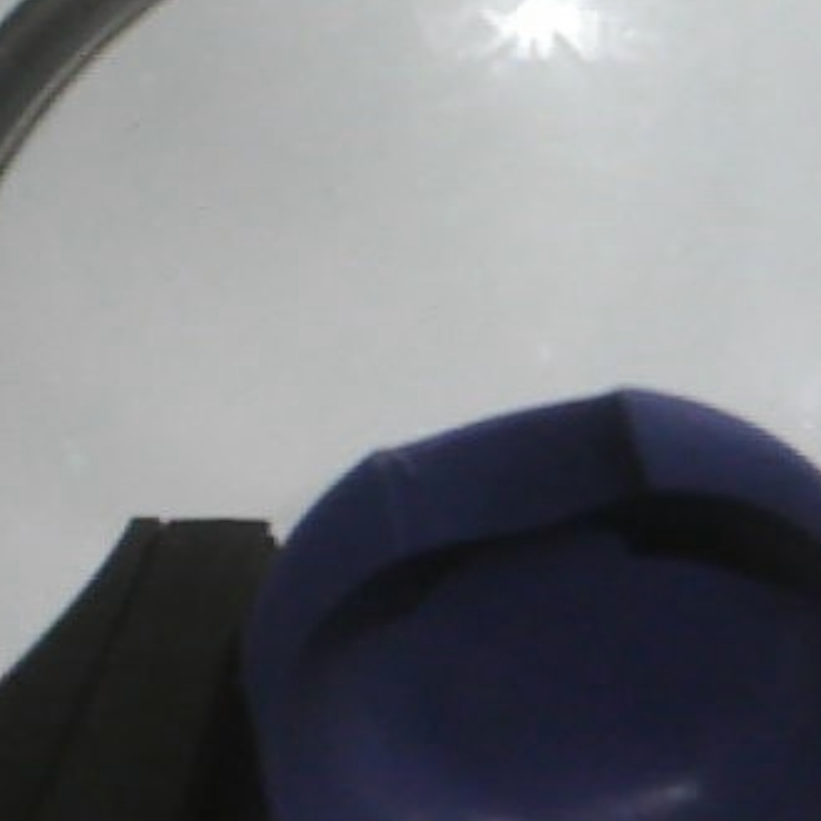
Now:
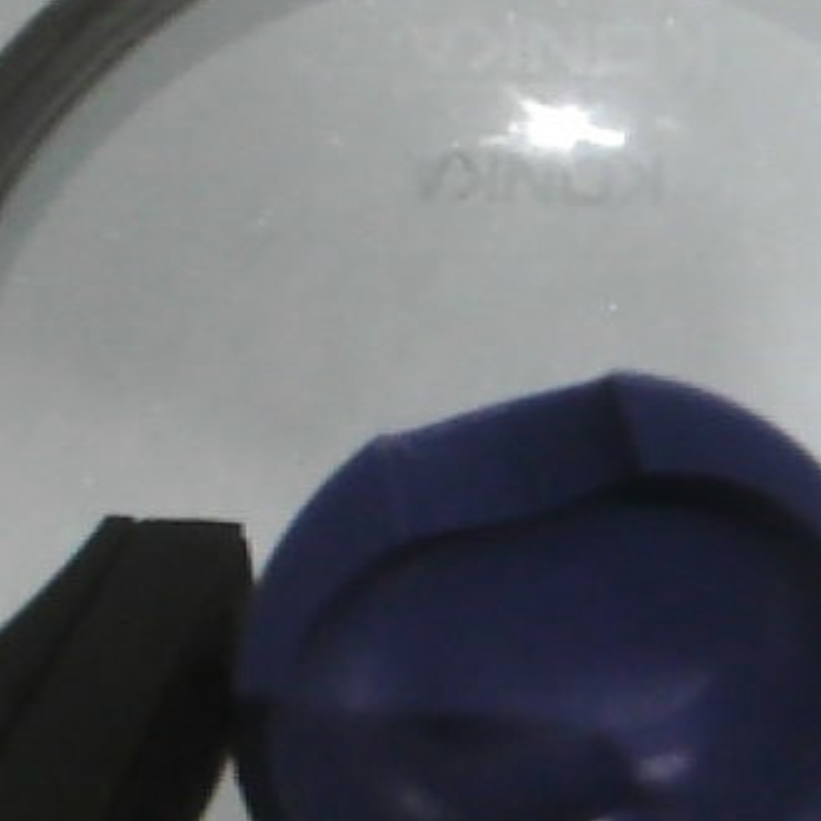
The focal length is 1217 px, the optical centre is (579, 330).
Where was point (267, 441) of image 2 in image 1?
[241, 485]
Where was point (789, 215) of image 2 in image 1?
[546, 335]
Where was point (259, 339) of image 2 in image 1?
[235, 424]
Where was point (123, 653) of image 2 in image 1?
on the gripper
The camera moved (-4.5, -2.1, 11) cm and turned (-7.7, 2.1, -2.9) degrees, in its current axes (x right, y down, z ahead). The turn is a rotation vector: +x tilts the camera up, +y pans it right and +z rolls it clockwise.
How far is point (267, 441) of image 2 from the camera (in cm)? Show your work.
Same point in image 1: (241, 485)
Lens distortion: small
Corrected for the turn = (241, 485) rotated by (7.7, -2.1, 2.9) degrees = (192, 303)
Parallax in y = 303 − 441 = -138 px
Pixels from centre = 303 − 330 = -27 px
Depth = (focal length × move down − pixels from centre × move ahead) ÷ parallax = (1217 × (-2.1) − (-27) × 11) ÷ (-138) = (-2555.7 − (-297)) ÷ (-138) = -2258.7 ÷ (-138) = 16.4 cm
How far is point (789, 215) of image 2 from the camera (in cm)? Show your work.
Same point in image 1: (546, 335)
Lens distortion: small
Corrected for the turn = (546, 335) rotated by (7.7, -2.1, 2.9) degrees = (505, 168)
Parallax in x = 505 − 789 = -284 px
Pixels from centre = 505 − 579 = -74 px
Depth = (focal length × move right − pixels from centre × move ahead) ÷ parallax = (1217 × (-4.5) − (-74) × 11) ÷ (-284) = (-5476.5 − (-814)) ÷ (-284) = -4662.5 ÷ (-284) = 16.4 cm
